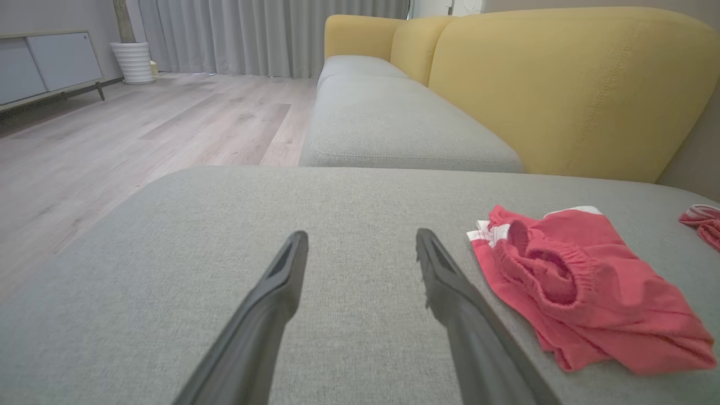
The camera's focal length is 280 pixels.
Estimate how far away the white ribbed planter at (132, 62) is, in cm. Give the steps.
Actual size ≈ 28.5 cm
Endpoints: (119, 65), (150, 59)
Apparent size = √((150 - 119)² + (65 - 59)²) = 32 px
Distance from the camera = focal length · actual size / apparent size = 280 · 28.5 / 32 = 249.4 cm
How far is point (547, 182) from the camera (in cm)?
46.2
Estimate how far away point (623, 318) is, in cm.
18.7
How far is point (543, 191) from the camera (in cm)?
42.3
